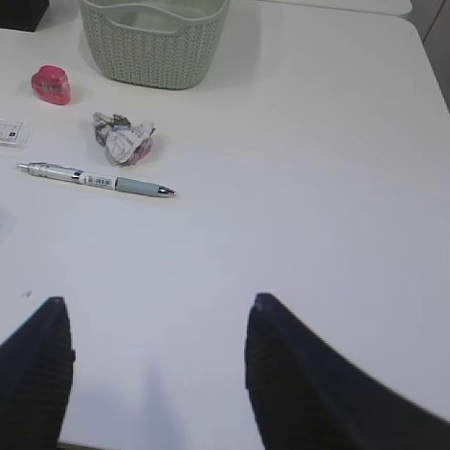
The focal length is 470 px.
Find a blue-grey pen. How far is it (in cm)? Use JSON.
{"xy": [38, 169], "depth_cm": 43.3}
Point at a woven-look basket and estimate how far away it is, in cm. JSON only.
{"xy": [146, 41], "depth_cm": 47.1}
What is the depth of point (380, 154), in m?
0.477
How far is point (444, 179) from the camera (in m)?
0.458
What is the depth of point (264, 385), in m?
0.103
